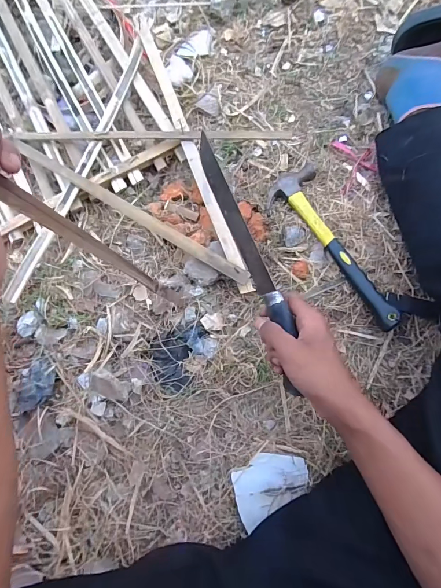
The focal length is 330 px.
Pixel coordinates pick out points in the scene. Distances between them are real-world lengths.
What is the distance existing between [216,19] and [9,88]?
39.2cm

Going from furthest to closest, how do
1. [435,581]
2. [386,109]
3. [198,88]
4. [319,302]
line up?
1. [198,88]
2. [386,109]
3. [319,302]
4. [435,581]

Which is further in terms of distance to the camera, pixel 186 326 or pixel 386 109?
pixel 386 109

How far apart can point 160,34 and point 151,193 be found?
311 mm

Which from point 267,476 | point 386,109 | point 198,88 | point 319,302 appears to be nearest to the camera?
point 267,476

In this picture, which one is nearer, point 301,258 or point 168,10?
point 301,258

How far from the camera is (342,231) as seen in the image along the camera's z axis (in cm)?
48.9

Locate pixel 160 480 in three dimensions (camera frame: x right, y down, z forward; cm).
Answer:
(-8.4, 26.2, 46.5)

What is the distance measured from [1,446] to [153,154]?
1.473 ft

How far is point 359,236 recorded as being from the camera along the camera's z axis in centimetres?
48.5

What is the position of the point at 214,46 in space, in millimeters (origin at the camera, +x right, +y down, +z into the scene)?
(-11, -451, 603)

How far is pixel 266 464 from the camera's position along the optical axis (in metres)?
0.423

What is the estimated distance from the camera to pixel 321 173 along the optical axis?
0.517 m

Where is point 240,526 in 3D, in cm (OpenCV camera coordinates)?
(2.6, 30.5, 43.5)

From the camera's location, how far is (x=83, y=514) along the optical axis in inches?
17.96

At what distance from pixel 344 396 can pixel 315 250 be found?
0.242 m

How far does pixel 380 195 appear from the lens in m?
0.502

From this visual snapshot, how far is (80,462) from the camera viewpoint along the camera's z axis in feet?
1.558

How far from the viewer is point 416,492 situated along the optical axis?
27.0 centimetres

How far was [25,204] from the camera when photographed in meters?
0.226

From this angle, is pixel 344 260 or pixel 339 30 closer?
pixel 344 260

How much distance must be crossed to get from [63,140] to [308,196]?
1.356 feet

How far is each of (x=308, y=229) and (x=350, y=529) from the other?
1.212 ft
